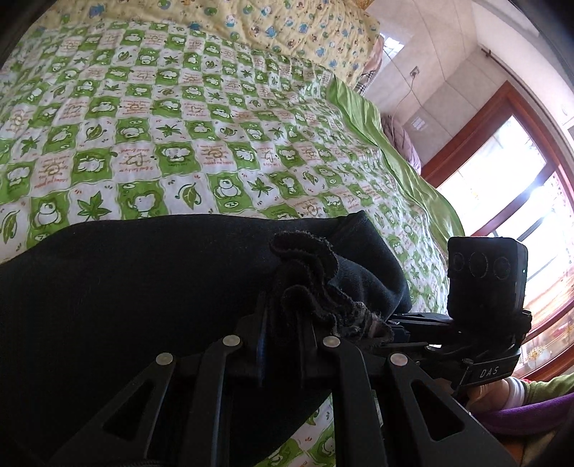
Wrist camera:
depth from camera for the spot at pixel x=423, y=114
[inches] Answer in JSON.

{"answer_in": 55.6}

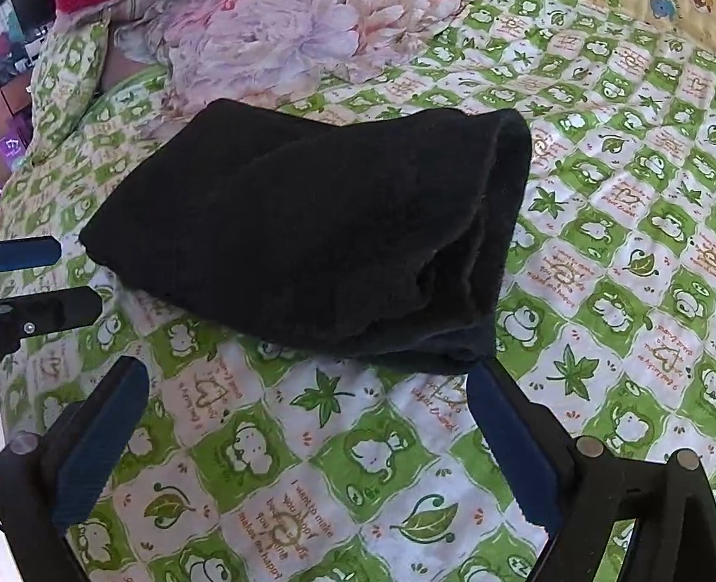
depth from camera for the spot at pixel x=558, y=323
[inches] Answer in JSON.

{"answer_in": 7.8}

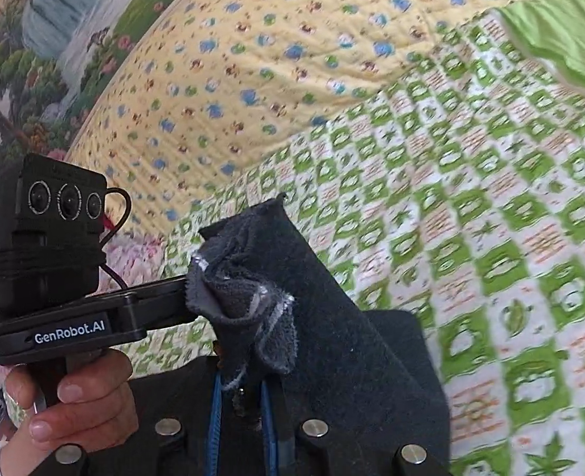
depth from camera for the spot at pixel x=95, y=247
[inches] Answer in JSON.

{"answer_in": 7.0}

